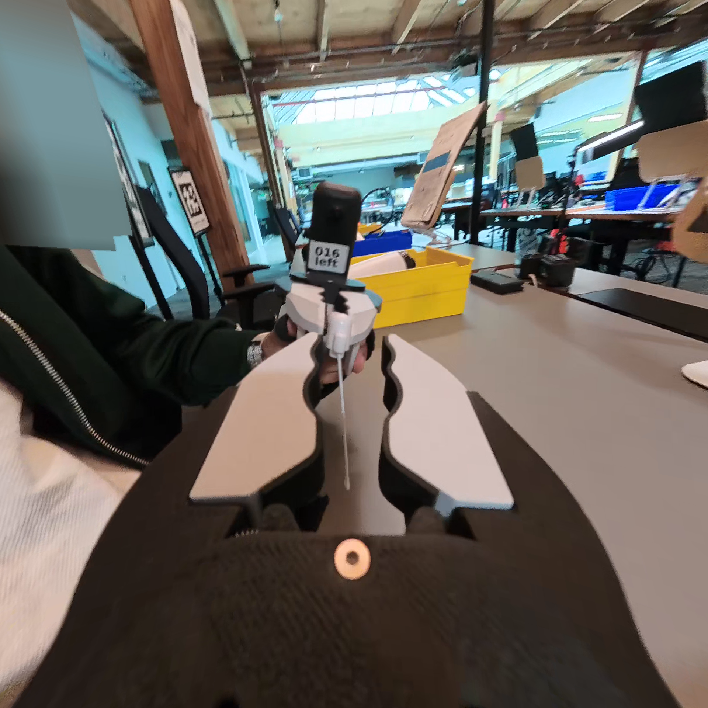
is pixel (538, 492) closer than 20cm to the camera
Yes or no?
Yes.
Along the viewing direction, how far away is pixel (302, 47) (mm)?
~4766mm.
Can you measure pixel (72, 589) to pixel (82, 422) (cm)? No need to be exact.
~12cm.
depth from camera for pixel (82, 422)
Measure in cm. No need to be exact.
~26cm.
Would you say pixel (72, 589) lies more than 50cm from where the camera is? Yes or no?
No.
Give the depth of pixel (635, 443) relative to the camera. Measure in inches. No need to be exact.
~10in.
